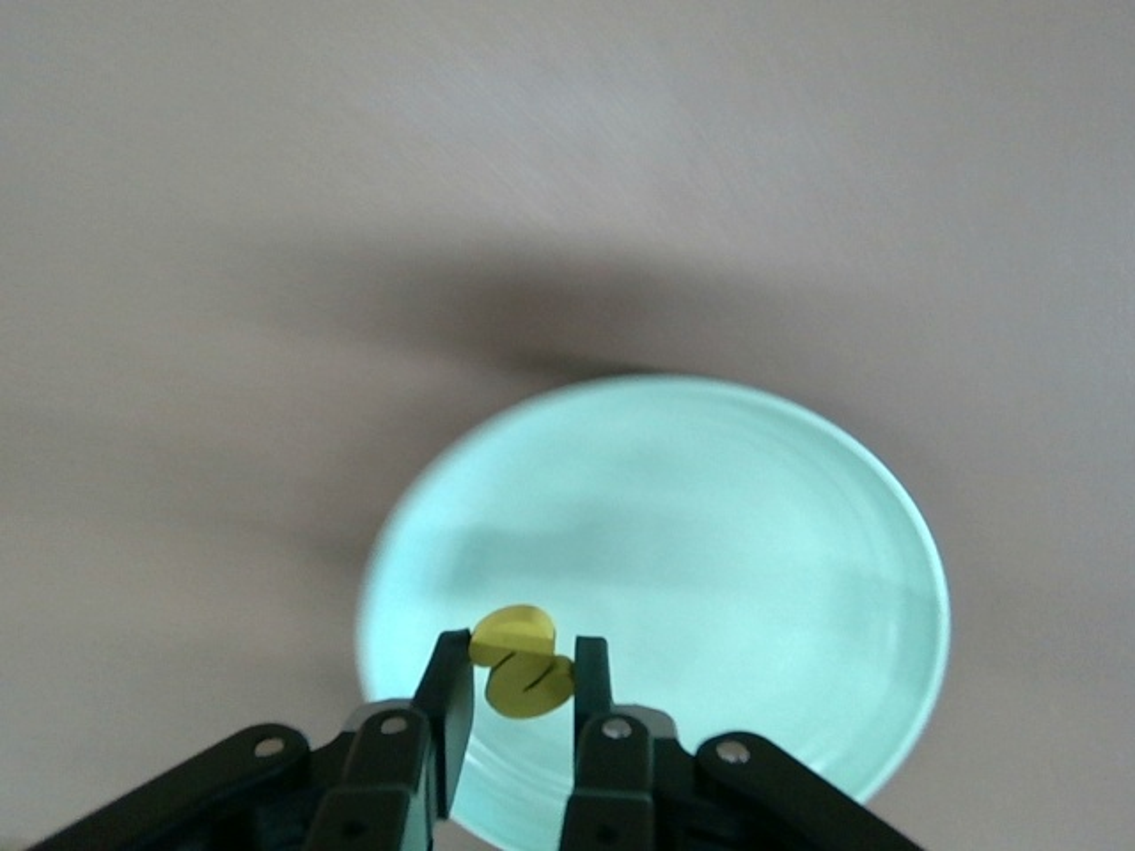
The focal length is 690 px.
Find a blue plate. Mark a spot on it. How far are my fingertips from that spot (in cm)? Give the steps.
Where the fingertips would meet: pixel (526, 678), depth ≈ 16.4 cm
Blue plate: pixel (692, 522), depth ≈ 24.2 cm
Forward = object depth - fingertip depth = 24.2 - 16.4 = 7.8 cm
Right of the fingertips ≈ 5.3 cm
Down from the fingertips ≈ -2.7 cm
Distance = sqrt(forward^2 + right^2 + down^2) = sqrt(7.8^2 + 5.3^2 + (-2.7)^2) = 9.8 cm
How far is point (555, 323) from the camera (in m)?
0.229
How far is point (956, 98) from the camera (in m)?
0.208
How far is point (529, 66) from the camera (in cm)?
20.7
